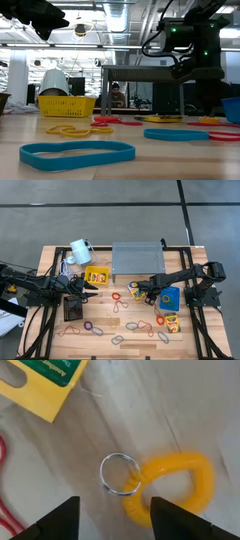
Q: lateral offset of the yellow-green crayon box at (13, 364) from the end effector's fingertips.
0.046 m left.
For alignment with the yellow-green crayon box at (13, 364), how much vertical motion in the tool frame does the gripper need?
0.064 m up.
